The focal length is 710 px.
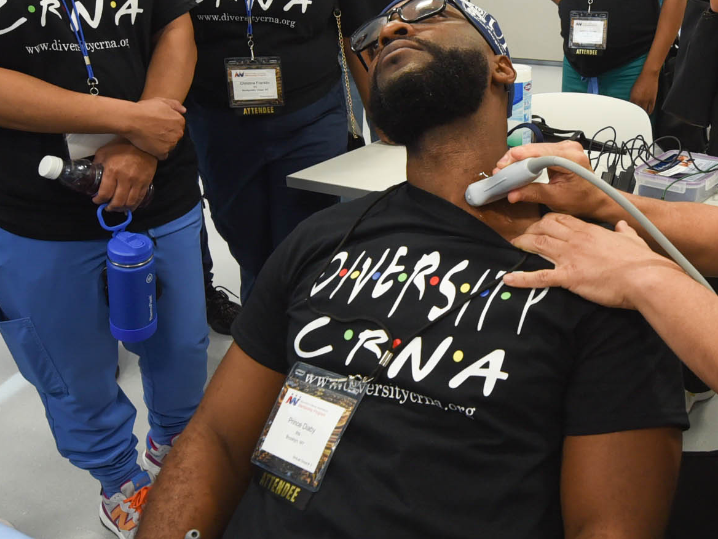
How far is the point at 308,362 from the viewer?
1226 millimetres

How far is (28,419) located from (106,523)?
0.77 m

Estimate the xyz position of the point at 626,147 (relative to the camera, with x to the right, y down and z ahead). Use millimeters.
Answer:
(712, -320, 1769)

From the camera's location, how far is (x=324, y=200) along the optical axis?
8.19ft

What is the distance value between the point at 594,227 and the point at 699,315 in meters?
0.25

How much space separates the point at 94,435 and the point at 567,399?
4.24ft

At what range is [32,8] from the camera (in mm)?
1588

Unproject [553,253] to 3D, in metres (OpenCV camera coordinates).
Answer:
(0.30, -0.02, 1.07)

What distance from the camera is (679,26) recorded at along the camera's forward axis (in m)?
2.59

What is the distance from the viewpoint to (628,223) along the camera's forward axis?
42.9 inches

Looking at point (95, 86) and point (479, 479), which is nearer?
point (479, 479)

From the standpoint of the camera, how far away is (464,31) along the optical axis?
4.30 ft

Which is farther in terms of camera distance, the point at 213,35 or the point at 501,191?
the point at 213,35

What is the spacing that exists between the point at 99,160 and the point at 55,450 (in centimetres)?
127

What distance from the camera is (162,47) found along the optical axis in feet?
5.89

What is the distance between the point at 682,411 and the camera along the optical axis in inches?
39.8

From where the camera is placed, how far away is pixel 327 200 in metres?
2.51

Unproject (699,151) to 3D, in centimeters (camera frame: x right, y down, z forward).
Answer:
(98, -33, 186)

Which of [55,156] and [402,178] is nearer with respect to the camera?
[55,156]

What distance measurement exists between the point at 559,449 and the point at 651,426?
14cm

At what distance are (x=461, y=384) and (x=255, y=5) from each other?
4.73ft

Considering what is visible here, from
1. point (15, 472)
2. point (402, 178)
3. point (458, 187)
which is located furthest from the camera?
point (15, 472)

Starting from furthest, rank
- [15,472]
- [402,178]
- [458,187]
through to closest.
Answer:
1. [15,472]
2. [402,178]
3. [458,187]
